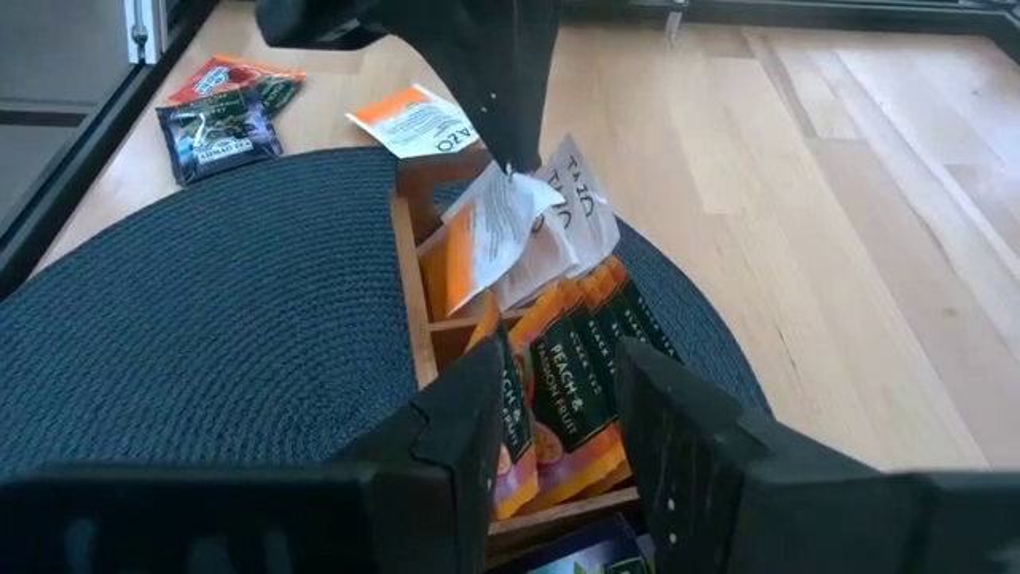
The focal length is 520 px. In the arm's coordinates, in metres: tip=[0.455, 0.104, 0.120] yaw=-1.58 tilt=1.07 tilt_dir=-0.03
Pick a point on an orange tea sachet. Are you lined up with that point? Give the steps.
Orange tea sachet: at (515, 469)
Spot straight below the gripper: (536, 494)
Error right in the image ≈ -0.007 m
Error up in the image ≈ 0.007 m
Image right, in the arm's axes = (cos(yaw), sin(yaw)) = (cos(-1.58), sin(-1.58)) = (-0.009, -1.000)
Image up, in the arm's axes = (-sin(yaw), cos(yaw)) = (1.000, -0.009)
Move = error right × image right + error up × image up = -0.007 × (-0.009, -1.000) + 0.007 × (1.000, -0.009) = (0.007, 0.007) m
New position = tip + move = (0.455, 0.104) + (0.007, 0.007) = (0.462, 0.111) m
Length of the move = √(0.007² + 0.007²) = 0.010 m
Lined up (within 0.02 m)? 0.010 < 0.02, so yes
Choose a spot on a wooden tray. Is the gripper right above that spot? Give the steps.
Wooden tray: at (521, 533)
Spot straight below the gripper: (536, 494)
Error right in the image ≈ -0.005 m
Error up in the image ≈ -0.010 m
Image right, in the arm's axes = (cos(yaw), sin(yaw)) = (cos(-1.58), sin(-1.58)) = (-0.009, -1.000)
Image up, in the arm's axes = (-sin(yaw), cos(yaw)) = (1.000, -0.009)
Move = error right × image right + error up × image up = -0.005 × (-0.009, -1.000) + (-0.010) × (1.000, -0.009) = (-0.010, 0.005) m
New position = tip + move = (0.455, 0.104) + (-0.010, 0.005) = (0.445, 0.109) m
Length of the move = √((-0.010)² + 0.005²) = 0.011 m
Lined up (within 0.02 m)? 0.011 < 0.02, so yes
